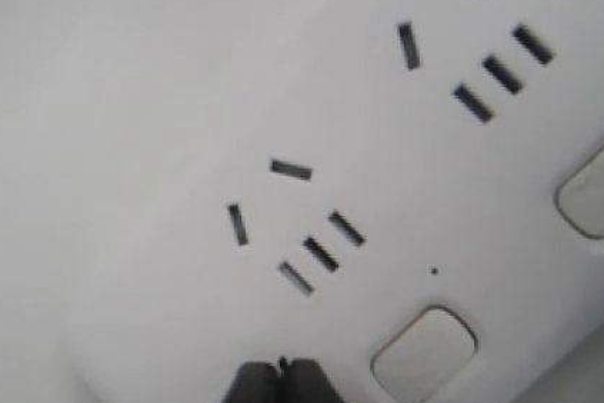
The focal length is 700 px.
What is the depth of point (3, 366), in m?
0.157
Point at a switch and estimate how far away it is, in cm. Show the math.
Position in the image: (437, 345)
Edge pixels: (388, 392), (461, 320)
Span in pixels = √((461 − 388)² + (392 − 320)²) = 103 px
Actual span ≈ 1.7 cm
Depth = focal length × actual span / span in pixels = 700 × 1.7 / 103 = 11.6 cm
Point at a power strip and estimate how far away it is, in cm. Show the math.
Position in the image: (406, 183)
Edge pixels: (300, 40), (569, 349)
Span in pixels = √((569 − 300)² + (349 − 40)²) = 410 px
Actual span ≈ 6.6 cm
Depth = focal length × actual span / span in pixels = 700 × 6.6 / 410 = 11.3 cm
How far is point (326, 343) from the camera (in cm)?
11.8
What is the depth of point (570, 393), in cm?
13.8
